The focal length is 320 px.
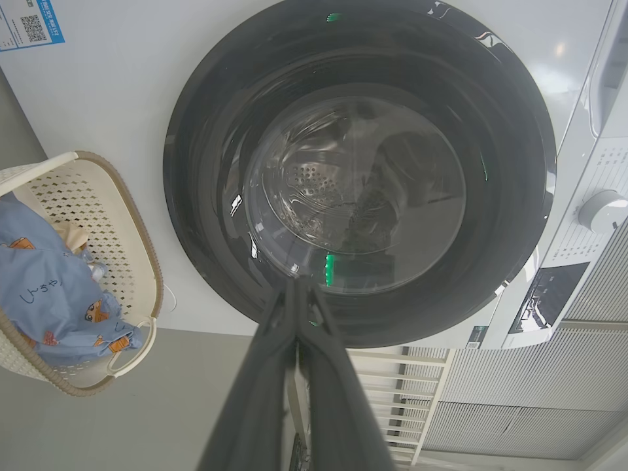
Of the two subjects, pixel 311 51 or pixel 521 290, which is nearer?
pixel 311 51

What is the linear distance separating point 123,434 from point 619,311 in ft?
6.175

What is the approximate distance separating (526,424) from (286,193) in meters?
2.138

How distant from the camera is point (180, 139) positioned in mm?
356

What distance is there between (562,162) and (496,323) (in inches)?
10.99

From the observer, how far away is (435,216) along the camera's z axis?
0.444 metres

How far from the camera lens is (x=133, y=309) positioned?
0.511m

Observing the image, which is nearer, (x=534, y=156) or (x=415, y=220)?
(x=534, y=156)

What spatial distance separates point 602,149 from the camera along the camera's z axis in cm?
36.2

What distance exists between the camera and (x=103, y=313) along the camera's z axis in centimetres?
47.3

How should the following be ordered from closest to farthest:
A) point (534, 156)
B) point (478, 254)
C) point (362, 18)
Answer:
point (362, 18) → point (534, 156) → point (478, 254)

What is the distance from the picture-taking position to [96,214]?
17.88 inches

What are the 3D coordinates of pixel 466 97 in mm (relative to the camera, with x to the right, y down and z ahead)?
(150, -136, 318)

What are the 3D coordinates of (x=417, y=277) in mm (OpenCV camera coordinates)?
(147, 61, 468)

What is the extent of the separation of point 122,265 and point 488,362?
5.384 ft

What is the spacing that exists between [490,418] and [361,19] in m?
2.154

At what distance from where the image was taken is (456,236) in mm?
428

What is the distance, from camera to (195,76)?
32.2 cm

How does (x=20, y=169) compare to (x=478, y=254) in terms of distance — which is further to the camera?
(x=478, y=254)

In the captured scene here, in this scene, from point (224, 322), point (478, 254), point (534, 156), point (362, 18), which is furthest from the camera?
point (224, 322)

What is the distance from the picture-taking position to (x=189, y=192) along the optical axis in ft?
1.300

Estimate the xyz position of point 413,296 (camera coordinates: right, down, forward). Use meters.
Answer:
(0.144, 0.090, 0.480)

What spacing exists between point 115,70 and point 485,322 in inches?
24.69
